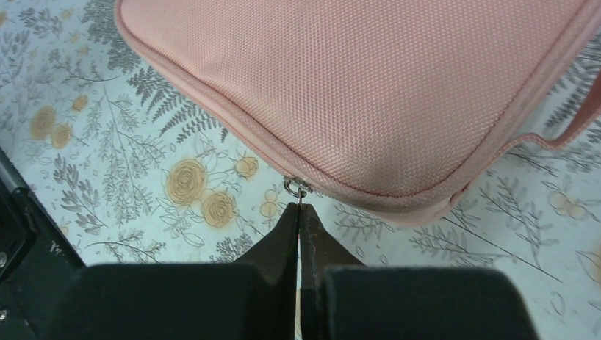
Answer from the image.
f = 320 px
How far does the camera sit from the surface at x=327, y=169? Approximately 11.9 cm.
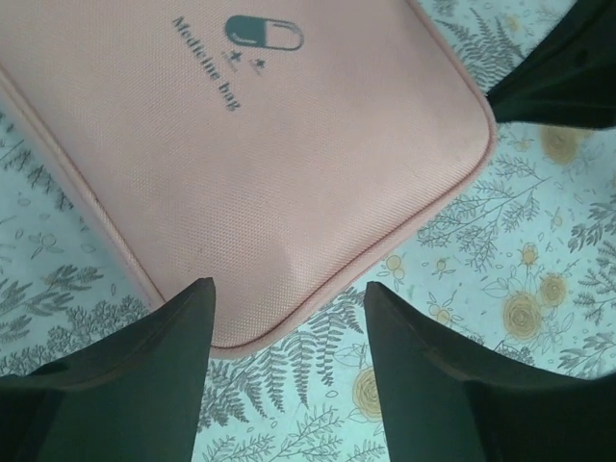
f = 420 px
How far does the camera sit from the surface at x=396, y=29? Approximately 23.3 cm.
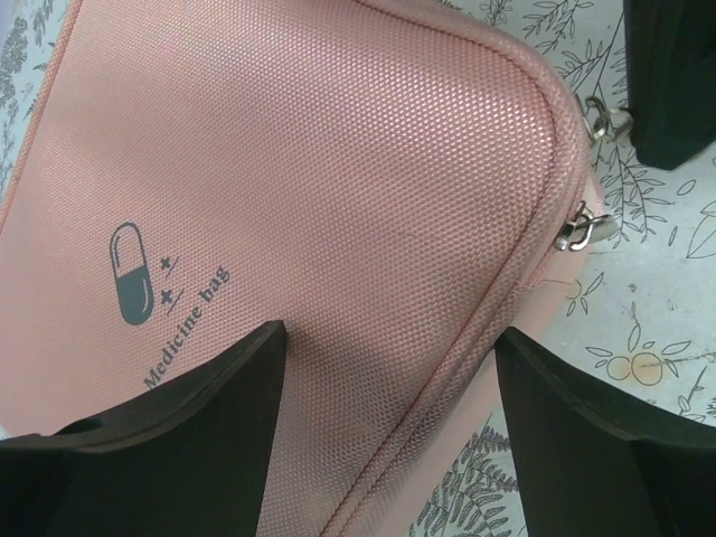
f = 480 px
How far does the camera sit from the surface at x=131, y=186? Approximately 18.4 cm.
